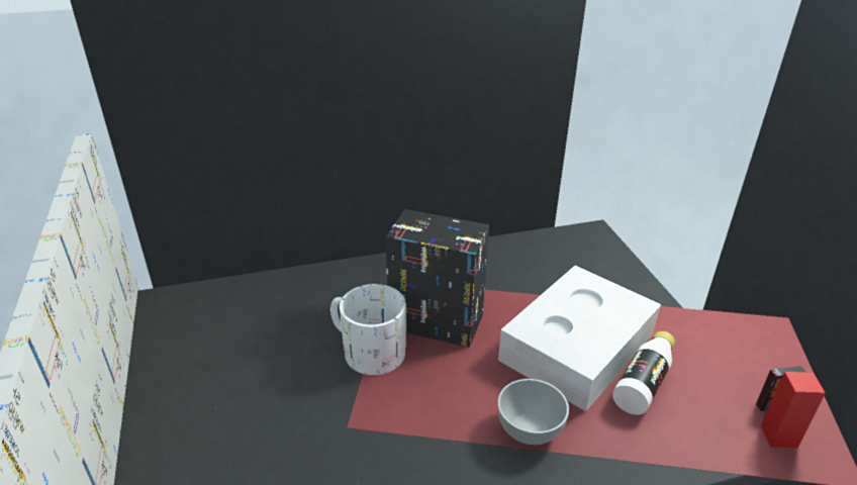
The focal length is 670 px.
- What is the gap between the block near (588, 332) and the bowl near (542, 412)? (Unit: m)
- About 0.030 m.
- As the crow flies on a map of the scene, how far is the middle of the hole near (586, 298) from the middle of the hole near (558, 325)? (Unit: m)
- About 0.077 m.
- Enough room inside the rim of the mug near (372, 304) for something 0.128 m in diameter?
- Nope.
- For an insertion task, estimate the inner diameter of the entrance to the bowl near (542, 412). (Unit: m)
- About 0.083 m.
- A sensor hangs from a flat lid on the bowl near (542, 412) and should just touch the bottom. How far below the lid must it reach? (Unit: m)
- About 0.043 m.
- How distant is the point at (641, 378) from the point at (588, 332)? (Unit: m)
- About 0.092 m.
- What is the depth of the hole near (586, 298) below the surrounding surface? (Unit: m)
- About 0.010 m.
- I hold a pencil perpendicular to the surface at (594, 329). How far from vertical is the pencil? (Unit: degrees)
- About 0°.
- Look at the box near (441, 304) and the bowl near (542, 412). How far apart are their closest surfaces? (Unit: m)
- About 0.119 m.
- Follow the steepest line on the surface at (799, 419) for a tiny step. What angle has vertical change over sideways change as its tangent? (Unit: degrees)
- About 90°.
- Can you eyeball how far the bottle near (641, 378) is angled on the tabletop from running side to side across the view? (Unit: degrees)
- About 56°.
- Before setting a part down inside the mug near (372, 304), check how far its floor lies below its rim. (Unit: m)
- About 0.083 m.
